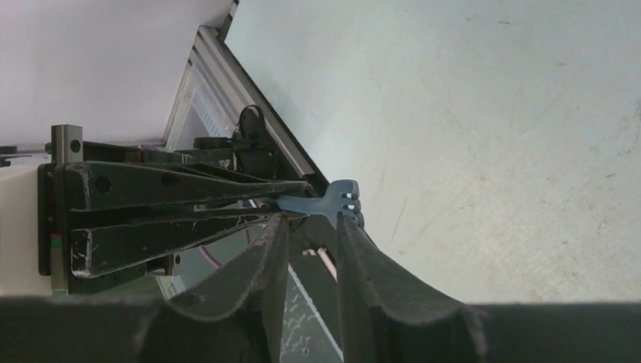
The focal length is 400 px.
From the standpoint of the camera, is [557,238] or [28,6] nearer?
[557,238]

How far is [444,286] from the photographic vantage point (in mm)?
405

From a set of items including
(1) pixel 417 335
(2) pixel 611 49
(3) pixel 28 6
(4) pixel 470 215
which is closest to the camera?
(1) pixel 417 335

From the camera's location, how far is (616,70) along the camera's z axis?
0.937 ft

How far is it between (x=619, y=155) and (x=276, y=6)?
0.445 m

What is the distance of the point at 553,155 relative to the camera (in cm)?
32.2

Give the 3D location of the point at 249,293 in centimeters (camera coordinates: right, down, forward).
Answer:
(-1.4, 2.1, 7.6)

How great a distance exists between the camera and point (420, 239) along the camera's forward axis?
0.421 m

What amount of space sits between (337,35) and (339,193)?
35.1 centimetres

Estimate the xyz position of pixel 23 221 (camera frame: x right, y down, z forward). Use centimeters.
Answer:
(-12.5, 1.7, 16.4)

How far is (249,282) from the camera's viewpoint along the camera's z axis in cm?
8.3

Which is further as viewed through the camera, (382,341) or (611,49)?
(611,49)

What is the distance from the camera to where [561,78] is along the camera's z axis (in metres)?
0.311

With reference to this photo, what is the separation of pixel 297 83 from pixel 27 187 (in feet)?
1.322

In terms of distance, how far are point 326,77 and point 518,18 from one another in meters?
0.228

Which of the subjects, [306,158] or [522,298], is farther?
[306,158]

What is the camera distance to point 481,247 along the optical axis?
0.373m

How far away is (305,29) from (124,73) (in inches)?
14.95

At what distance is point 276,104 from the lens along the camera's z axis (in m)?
0.568

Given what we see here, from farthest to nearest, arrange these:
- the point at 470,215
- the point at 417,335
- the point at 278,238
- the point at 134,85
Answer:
1. the point at 134,85
2. the point at 470,215
3. the point at 278,238
4. the point at 417,335

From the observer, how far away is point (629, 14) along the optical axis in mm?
277

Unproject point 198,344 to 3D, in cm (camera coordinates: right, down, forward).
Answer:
(-1.4, 1.8, 4.5)

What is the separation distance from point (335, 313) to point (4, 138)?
0.632 meters
